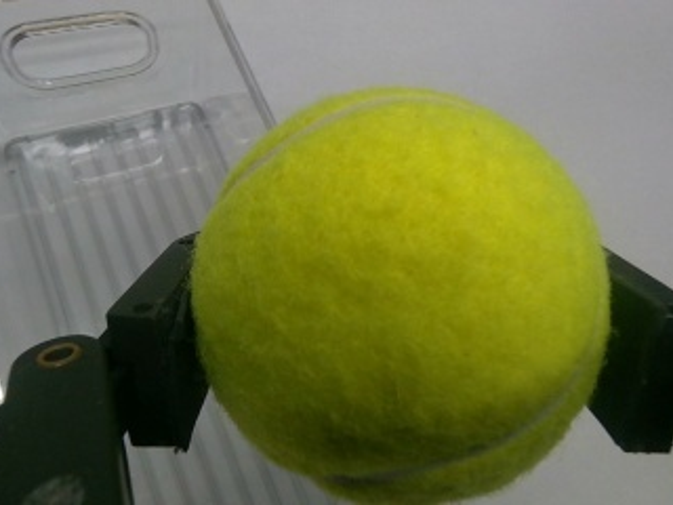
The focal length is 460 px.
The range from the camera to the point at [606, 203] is 0.287 metres.
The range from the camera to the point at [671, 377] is 0.074 metres.
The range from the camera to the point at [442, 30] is 0.307 metres.
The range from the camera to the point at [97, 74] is 0.234 metres.
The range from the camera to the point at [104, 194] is 0.214 metres.
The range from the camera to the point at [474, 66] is 0.302 metres.
